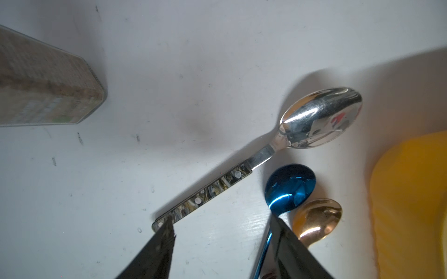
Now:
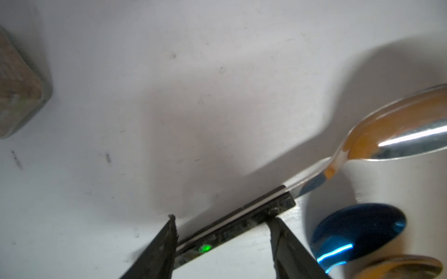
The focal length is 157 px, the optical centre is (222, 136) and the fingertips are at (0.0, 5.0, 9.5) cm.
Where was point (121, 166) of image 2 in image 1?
[145, 144]
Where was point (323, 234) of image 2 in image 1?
[270, 186]
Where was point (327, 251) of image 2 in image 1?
[274, 198]
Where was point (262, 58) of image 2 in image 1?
[234, 79]
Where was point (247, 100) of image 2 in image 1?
[224, 103]
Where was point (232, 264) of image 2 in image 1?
[215, 213]
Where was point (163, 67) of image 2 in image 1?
[175, 83]
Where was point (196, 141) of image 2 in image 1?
[193, 128]
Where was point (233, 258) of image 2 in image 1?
[216, 208]
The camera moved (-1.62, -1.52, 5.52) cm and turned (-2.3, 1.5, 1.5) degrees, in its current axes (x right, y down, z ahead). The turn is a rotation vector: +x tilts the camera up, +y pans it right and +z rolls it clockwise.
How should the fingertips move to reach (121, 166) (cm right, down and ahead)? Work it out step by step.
Same point in image 1: (145, 144)
Lens distortion: small
With the camera's turn undone = (145, 144) rotated by (2.3, -1.5, -1.5) degrees = (140, 140)
Parallax in y = 140 - 166 = -26 px
Pixels from centre = 140 - 136 = 4 px
Depth = (focal length * move down - pixels from centre * move ahead) / parallax = (157 * (-1.52) - 4 * 5.52) / (-26) = (-238.64 - 22.08) / (-26) = -260.72 / (-26) = 10.0 cm
Right of the camera = (x - centre x) * depth / focal length = (121 - 222) * 10.0 / 157 = -6.4 cm
Down from the camera = (y - centre y) * depth / focal length = (166 - 136) * 10.0 / 157 = 1.9 cm
From the fingertips = (right, down, depth) - fingertips = (-6.4, 1.9, 10.0) - (0.0, 5.0, 9.5) = (-6.4, -3.1, 0.5) cm
Would closing now pinch that exact spot? no
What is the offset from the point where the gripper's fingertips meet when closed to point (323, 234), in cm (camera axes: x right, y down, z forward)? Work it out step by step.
Same point in image 1: (270, 186)
Lens distortion: small
With the camera's turn undone = (270, 186) rotated by (2.3, -1.5, -1.5) degrees = (266, 178)
Parallax in x = 266 - 323 = -57 px
Pixels from centre = 266 - 222 = 44 px
Depth = (focal length * move right - pixels from centre * move ahead) / parallax = (157 * (-1.62) - 44 * 5.52) / (-57) = (-254.34 - 242.88) / (-57) = -497.22 / (-57) = 8.7 cm
Right of the camera ~ 5.6 cm
Down from the camera ~ 5.1 cm
From the fingertips = (right, down, depth) - fingertips = (5.6, 5.1, 8.7) - (0.0, 5.0, 9.5) = (5.6, 0.1, -0.8) cm
Would closing now pinch that exact spot? no
